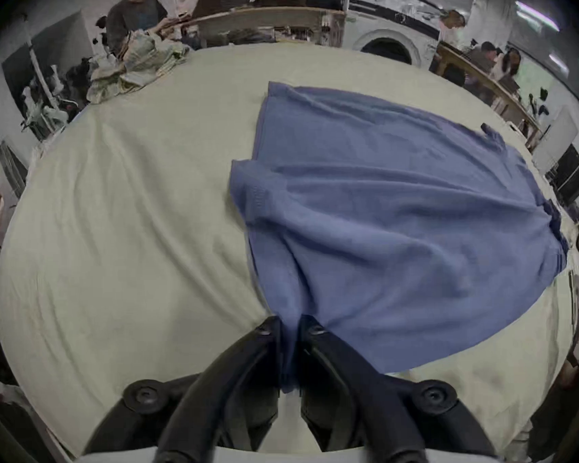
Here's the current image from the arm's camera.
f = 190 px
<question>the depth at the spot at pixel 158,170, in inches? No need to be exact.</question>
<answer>6 in</answer>
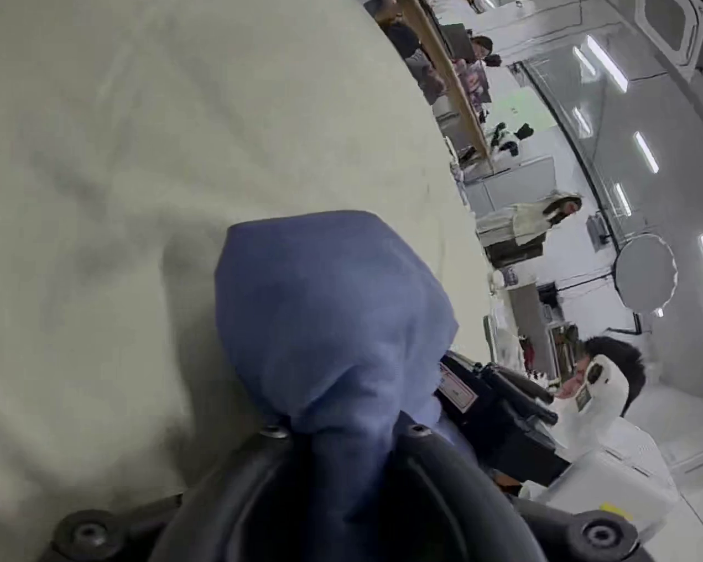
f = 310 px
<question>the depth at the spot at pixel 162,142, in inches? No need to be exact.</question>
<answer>4 in</answer>
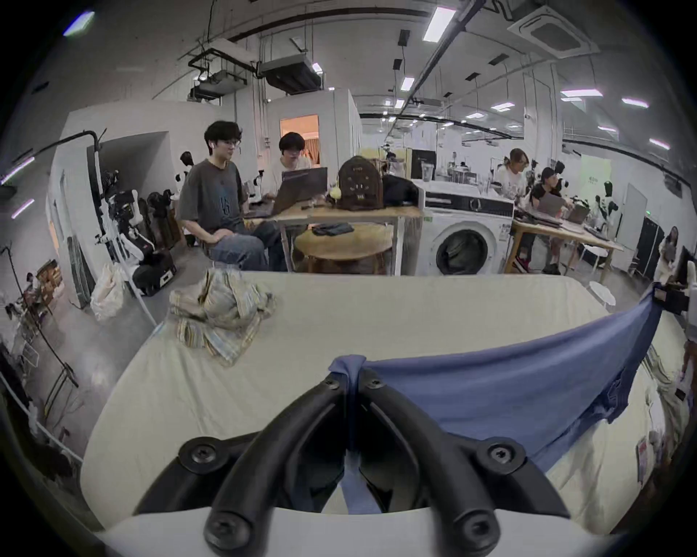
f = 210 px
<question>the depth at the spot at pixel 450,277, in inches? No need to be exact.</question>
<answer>30 in</answer>
